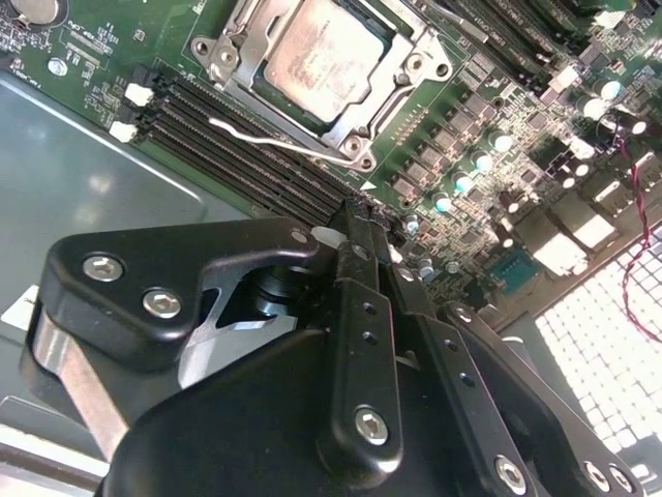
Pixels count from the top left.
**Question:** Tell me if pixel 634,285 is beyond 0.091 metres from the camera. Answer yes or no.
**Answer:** Yes.

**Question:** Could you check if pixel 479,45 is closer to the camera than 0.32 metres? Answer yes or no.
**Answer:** Yes.

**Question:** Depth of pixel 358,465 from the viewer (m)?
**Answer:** Approximately 0.057 metres.

